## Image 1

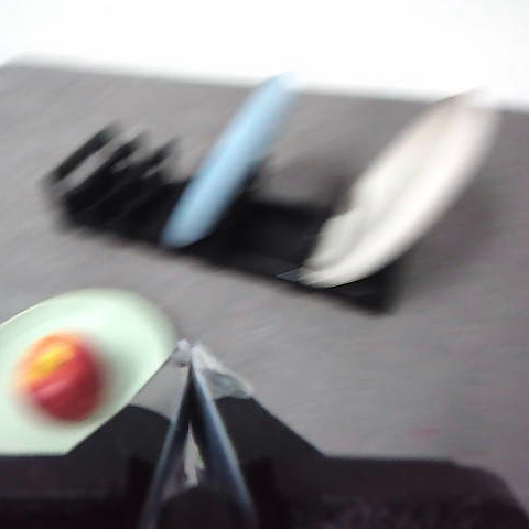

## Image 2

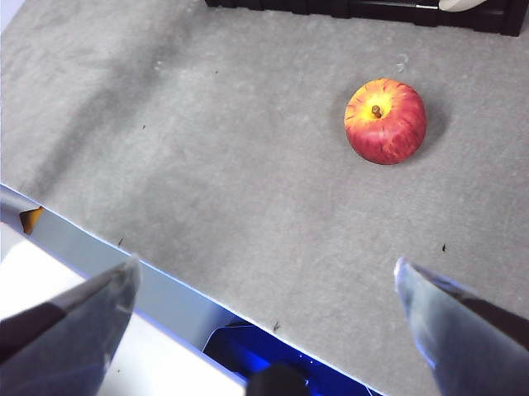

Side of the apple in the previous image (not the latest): left.
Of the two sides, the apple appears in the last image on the right.
